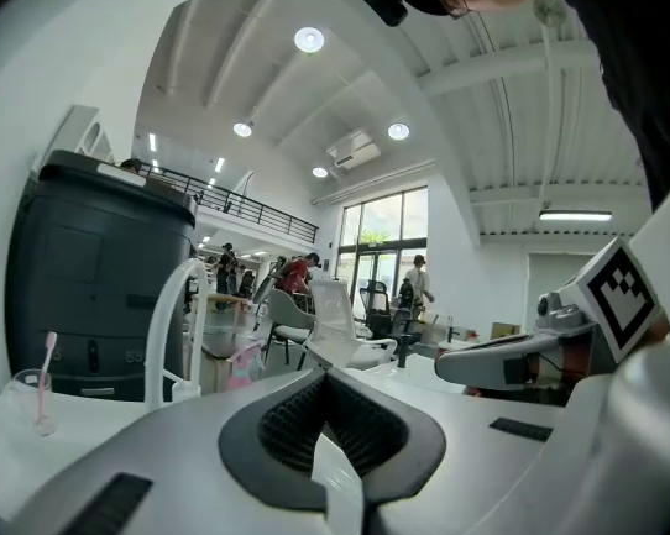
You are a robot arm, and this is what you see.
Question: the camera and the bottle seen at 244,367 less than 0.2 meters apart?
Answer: No.

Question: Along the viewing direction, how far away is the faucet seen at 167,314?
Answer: About 0.13 meters.

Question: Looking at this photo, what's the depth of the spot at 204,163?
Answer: About 4.55 meters.

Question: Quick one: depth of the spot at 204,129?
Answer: About 3.96 meters.

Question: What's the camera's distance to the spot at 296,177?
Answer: About 6.70 meters.

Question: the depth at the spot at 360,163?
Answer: About 5.98 meters.

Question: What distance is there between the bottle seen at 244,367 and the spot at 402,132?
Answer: About 5.55 meters.

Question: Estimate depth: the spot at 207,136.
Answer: About 4.13 meters.

